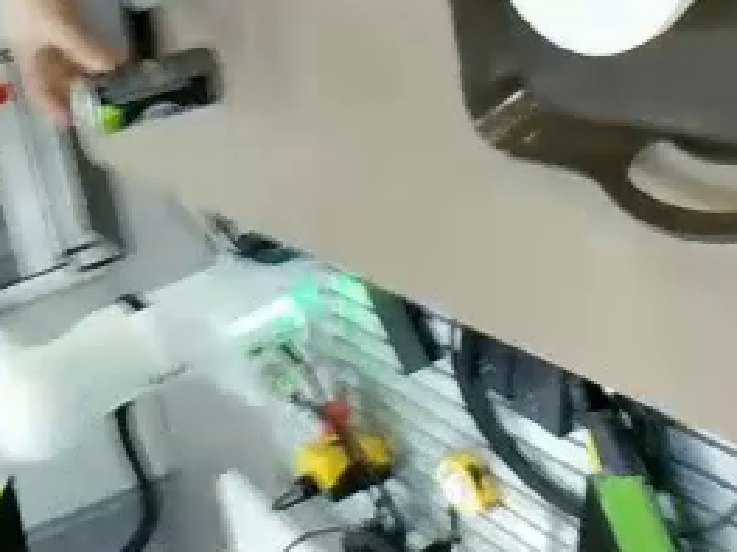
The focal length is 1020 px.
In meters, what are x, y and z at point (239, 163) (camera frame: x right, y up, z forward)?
(-0.107, 0.094, 0.842)

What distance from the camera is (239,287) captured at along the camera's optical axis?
114.1 cm

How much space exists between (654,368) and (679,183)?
11.2 centimetres

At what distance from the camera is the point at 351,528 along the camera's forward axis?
1152mm

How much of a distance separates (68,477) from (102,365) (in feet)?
12.541

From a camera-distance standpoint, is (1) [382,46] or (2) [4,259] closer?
(1) [382,46]

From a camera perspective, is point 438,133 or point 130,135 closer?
point 438,133

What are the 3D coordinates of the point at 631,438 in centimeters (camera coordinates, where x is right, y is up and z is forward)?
(19.2, -11.8, 71.7)

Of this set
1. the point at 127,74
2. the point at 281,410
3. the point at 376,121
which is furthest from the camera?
the point at 281,410

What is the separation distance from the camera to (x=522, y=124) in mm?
502

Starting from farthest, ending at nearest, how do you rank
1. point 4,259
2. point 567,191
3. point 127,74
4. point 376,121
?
1. point 4,259
2. point 127,74
3. point 376,121
4. point 567,191

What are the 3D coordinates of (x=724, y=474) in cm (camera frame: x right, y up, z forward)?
(25.1, -14.0, 67.9)

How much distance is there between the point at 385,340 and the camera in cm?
102.2

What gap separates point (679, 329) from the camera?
1.554 ft

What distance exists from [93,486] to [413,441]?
3.977 meters

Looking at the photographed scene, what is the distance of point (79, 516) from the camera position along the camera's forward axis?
4678 millimetres

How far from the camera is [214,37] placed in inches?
31.45

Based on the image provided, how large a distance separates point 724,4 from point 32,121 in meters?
4.231

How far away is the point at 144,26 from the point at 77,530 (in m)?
4.222

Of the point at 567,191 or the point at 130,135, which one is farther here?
the point at 130,135

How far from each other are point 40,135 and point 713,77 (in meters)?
4.237

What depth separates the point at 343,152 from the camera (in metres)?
0.687

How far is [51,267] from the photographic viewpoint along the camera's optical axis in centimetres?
445.4
